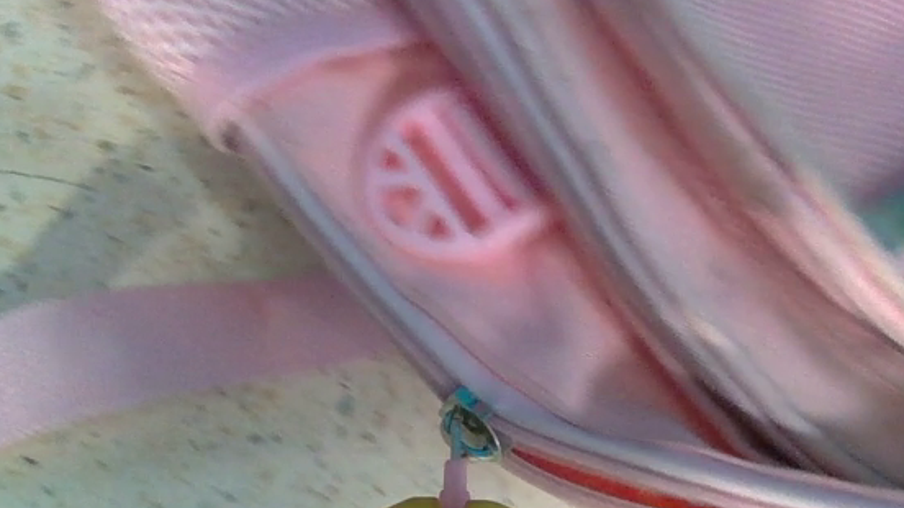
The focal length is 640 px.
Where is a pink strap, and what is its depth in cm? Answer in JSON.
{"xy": [51, 364], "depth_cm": 13.7}
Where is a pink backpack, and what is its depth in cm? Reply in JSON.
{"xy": [629, 166], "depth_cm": 11.0}
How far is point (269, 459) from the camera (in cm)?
15.1
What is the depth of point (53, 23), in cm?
15.0
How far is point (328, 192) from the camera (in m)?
0.112
